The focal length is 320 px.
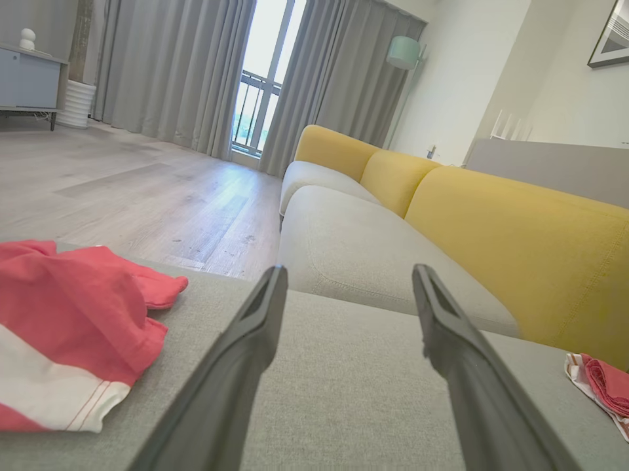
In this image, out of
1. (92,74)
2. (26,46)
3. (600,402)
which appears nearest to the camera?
(600,402)

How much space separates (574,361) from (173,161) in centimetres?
297.1

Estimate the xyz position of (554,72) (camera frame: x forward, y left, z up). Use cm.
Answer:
(170.7, -137.8, 94.4)

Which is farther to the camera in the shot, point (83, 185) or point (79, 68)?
point (79, 68)

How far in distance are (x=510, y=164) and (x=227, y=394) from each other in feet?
5.780

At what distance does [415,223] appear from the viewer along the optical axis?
1.571 meters

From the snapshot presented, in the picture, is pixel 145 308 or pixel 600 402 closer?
pixel 145 308

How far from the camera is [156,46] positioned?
335.2 centimetres

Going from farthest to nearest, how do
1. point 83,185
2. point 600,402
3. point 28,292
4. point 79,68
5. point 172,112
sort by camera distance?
point 172,112, point 79,68, point 83,185, point 600,402, point 28,292

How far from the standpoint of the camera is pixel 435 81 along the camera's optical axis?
106.24 inches

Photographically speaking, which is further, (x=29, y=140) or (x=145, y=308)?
(x=29, y=140)

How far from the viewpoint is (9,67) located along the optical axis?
6.343 ft

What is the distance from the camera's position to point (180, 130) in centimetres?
357.1

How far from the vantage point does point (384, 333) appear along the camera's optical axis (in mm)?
398

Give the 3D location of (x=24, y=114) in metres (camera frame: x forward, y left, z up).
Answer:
(2.596, 2.209, 0.928)

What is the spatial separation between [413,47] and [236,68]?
5.851ft

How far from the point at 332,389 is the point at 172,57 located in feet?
12.890

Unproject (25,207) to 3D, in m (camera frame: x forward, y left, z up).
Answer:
(1.270, 1.078, 0.106)

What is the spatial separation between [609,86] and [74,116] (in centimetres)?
361.8

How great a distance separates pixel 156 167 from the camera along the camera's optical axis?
2427mm

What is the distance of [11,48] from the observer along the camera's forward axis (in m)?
1.899

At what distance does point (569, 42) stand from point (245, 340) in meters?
2.421

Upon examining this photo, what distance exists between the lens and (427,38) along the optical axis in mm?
3258
